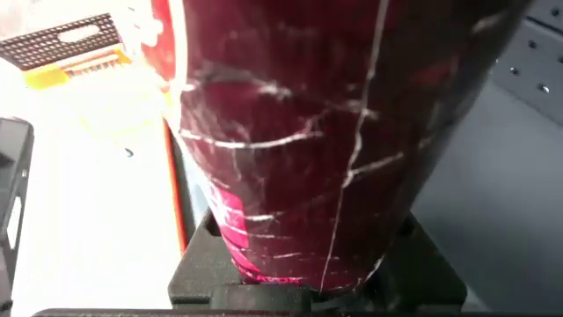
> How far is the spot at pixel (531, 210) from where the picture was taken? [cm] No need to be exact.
20 cm
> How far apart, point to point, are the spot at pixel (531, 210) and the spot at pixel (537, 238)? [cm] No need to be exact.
2 cm
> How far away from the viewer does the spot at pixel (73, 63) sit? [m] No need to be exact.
0.61 m
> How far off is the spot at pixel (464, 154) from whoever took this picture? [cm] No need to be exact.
23 cm
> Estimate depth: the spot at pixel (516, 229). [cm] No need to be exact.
19 cm
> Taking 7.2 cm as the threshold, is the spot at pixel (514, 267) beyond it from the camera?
yes
